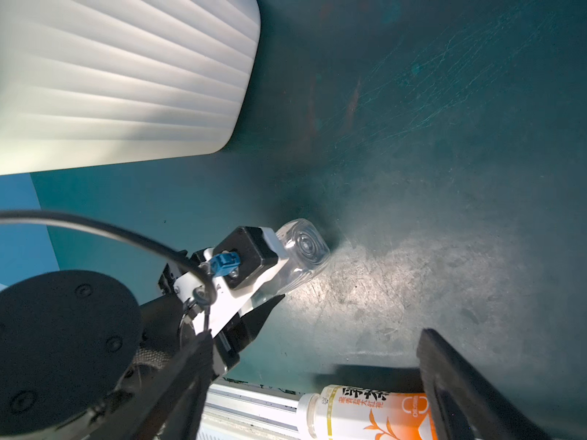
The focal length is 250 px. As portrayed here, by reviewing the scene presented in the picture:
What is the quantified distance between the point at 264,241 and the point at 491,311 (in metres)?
0.222

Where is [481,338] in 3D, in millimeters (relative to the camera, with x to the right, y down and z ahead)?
(185, 107, 232)

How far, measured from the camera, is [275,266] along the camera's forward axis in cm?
19.0

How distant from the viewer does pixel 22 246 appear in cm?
67.4

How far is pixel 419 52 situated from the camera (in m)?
0.210

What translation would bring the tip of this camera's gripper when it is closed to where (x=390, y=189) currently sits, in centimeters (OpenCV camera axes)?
(9.3, -7.7, 14.8)

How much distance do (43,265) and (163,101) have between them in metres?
0.750

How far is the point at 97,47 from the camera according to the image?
0.535 feet

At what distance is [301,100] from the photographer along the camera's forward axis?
27.0 centimetres

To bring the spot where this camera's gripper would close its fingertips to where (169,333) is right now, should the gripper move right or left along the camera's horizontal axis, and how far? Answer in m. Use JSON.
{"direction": "left", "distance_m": 0.099}

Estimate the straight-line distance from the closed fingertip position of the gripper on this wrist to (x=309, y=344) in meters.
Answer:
0.258

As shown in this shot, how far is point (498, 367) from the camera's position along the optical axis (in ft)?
0.756

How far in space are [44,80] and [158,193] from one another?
0.878ft

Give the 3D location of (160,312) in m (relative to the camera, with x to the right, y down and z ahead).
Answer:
(-0.097, 0.064, 0.193)

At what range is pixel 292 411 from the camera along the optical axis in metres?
0.368

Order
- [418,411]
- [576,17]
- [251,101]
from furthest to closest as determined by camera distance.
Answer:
1. [251,101]
2. [418,411]
3. [576,17]

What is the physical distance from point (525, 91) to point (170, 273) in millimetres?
319

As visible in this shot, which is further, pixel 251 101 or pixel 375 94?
pixel 251 101

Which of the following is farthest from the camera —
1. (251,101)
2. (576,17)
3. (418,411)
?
(251,101)

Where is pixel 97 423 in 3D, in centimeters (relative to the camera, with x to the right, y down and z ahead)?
(-11.4, 11.2, 15.8)

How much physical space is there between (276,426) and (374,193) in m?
0.364

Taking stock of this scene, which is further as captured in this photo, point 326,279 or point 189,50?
point 326,279

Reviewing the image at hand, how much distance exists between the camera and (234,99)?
0.947 feet

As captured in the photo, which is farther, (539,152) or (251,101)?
(251,101)

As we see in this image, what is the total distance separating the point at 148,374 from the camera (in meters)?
0.181

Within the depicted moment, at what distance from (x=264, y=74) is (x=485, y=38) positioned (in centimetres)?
21.7

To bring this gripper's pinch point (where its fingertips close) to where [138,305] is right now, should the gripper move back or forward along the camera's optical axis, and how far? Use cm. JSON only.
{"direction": "forward", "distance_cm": 8.1}
